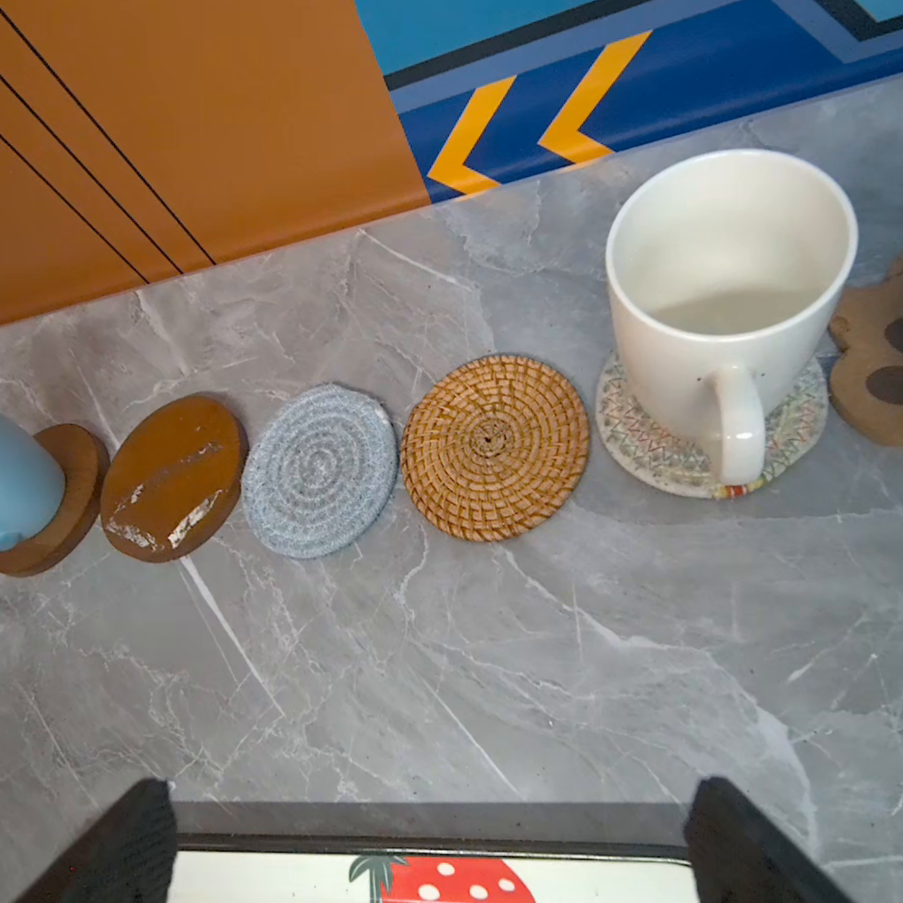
the tan woven round measured width = 0.11m
point-to-point distance the white cup at (734, 231)–the bare brown coaster at (882, 320) = 0.10m
measured depth of the tan woven round = 0.33m
range to the grey woven coaster at (320, 460) = 0.37m
closer to viewer the white cup vs the bare brown coaster at (882, 320) = the white cup
